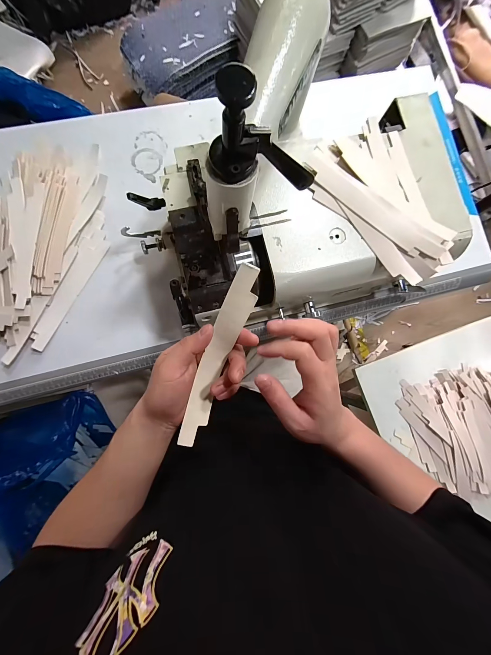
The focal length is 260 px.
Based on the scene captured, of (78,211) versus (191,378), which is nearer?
(191,378)

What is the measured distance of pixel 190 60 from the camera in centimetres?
106.1

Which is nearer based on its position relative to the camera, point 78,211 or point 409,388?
point 78,211

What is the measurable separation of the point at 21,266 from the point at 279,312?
45.2cm

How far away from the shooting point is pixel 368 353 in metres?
1.25

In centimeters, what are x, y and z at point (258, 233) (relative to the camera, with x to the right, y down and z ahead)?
(2.0, -13.8, 38.5)

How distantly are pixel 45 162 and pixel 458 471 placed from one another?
46.52 inches

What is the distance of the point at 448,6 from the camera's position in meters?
1.25

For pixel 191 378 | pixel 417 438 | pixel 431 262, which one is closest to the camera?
pixel 191 378

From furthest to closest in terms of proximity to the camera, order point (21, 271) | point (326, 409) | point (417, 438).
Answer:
point (417, 438) → point (21, 271) → point (326, 409)

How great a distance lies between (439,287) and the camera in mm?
559

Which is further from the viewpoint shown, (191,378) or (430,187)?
(430,187)

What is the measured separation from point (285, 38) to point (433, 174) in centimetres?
30.3

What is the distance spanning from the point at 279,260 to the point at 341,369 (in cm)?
102.4

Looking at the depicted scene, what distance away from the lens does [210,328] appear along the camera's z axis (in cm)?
27.9

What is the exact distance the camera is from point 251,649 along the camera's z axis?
28.2 centimetres

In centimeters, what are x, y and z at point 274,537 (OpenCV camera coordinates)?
(3.7, 27.1, 33.7)

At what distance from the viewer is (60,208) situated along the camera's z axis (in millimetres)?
476

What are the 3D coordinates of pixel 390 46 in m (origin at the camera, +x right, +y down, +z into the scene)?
(0.514, -0.992, 0.923)

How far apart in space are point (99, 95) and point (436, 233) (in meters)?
1.66

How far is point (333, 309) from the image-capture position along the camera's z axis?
53.2 cm

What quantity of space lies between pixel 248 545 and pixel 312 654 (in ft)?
0.36

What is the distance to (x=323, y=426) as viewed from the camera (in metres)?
0.27
